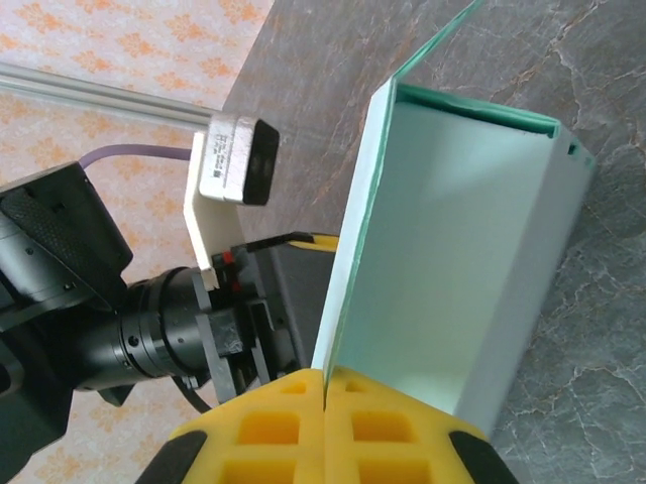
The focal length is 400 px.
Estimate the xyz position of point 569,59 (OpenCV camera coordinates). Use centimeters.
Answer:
(10.5, -7.7, 16.9)

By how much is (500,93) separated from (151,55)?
2.042ft

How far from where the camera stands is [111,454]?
61.7 cm

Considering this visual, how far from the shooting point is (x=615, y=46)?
0.504 ft

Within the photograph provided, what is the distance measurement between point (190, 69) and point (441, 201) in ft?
2.280

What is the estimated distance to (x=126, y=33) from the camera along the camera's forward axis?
1.949ft

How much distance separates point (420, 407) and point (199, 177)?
147 mm

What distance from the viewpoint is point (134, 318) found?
200 millimetres

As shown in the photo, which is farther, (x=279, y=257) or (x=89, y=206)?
(x=89, y=206)

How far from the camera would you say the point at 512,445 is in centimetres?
18.1

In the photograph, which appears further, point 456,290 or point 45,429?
point 45,429

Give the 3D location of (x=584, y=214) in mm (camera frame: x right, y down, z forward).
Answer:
(105, -10, 160)

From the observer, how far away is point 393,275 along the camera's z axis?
10.0 cm

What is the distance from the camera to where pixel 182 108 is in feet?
2.528

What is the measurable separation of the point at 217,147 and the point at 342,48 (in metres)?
0.221

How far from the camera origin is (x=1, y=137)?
641 millimetres

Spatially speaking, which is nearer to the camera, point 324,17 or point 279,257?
point 279,257
